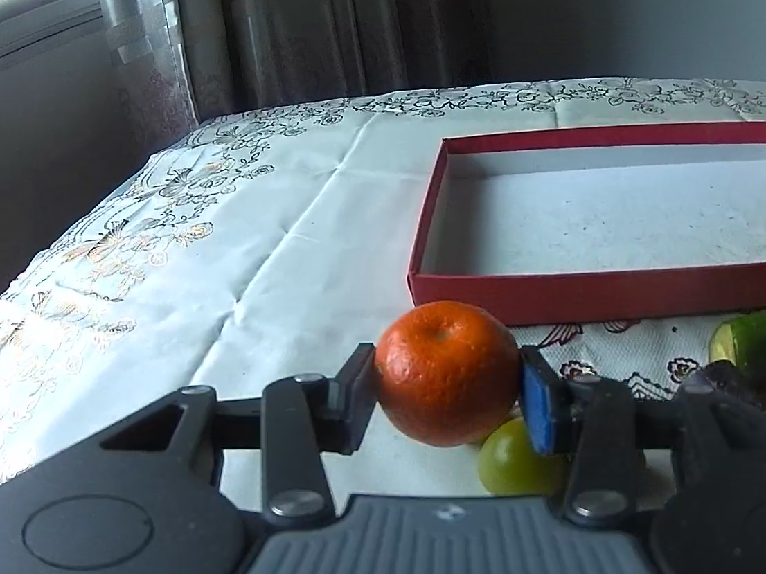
Does the large orange at (x=447, y=362) measure less than 2 centimeters from side to side? Format: JSON
Answer:
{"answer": false}
Looking at this photo, what's the depth of the green fruit at (x=508, y=465)? (Unit: cm) Format: JSON
Answer:
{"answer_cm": 16.4}
Give me the direct distance from the green fruit at (x=508, y=465) to the large orange at (x=447, y=362). (Unit: cm) Format: JSON
Answer:
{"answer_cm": 6.6}
